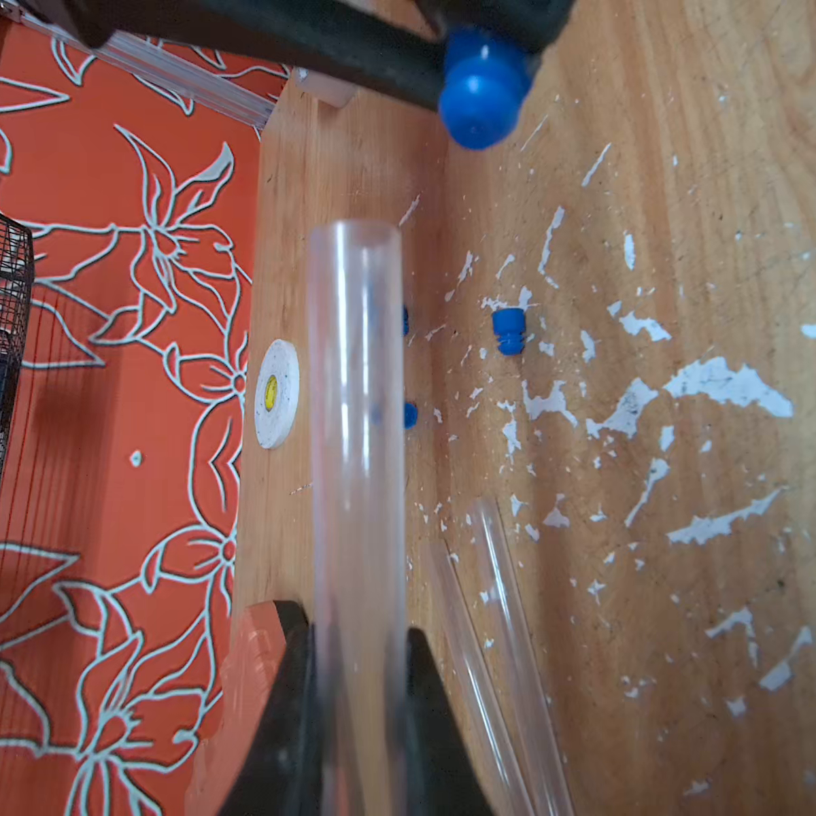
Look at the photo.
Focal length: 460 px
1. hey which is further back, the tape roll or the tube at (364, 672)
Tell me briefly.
I think the tape roll.
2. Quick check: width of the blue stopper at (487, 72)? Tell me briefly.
Maybe 1.4 cm.
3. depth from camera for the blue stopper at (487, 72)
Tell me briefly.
Depth: 7.5 cm.
